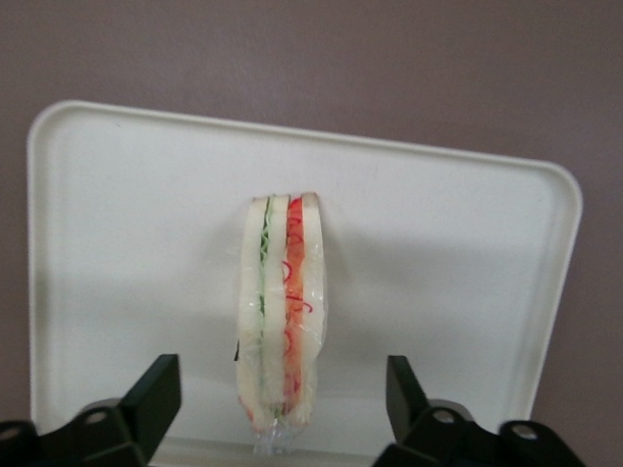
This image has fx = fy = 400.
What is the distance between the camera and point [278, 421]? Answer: 20 cm
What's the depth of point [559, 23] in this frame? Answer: 26 cm
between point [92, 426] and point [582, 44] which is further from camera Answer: point [582, 44]
